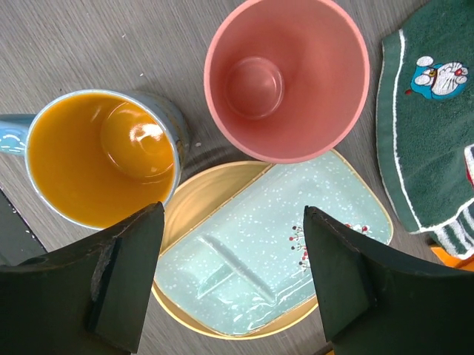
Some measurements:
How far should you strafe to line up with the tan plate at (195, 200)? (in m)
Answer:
Left by 0.039 m.
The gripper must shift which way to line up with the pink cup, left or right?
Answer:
Right.
